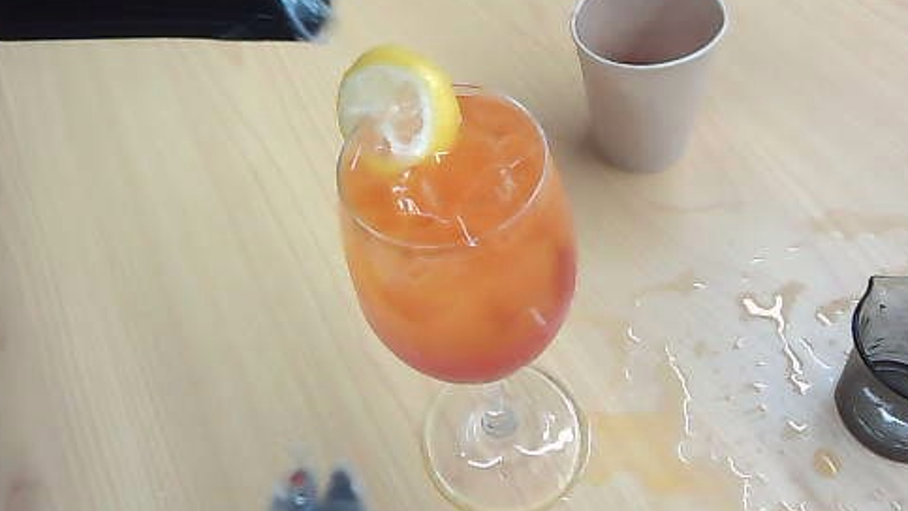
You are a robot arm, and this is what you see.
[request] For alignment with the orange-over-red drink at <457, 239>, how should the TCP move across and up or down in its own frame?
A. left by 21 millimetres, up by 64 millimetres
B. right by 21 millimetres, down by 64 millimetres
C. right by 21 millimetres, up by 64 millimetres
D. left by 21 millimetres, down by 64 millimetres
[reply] B.
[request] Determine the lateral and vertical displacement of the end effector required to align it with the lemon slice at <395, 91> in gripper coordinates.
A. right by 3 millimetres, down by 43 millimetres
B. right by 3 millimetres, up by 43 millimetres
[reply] A.
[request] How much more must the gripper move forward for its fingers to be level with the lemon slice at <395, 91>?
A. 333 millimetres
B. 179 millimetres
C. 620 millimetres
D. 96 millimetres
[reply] B.
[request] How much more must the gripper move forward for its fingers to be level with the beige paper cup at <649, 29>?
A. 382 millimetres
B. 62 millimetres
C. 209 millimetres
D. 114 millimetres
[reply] A.
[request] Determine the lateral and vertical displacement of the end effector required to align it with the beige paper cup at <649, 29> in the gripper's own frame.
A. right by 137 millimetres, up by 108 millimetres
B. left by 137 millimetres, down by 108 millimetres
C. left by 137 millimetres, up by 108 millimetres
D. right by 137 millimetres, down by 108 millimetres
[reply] D.
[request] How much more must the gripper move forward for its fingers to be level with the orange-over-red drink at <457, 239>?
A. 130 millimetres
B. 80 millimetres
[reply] A.
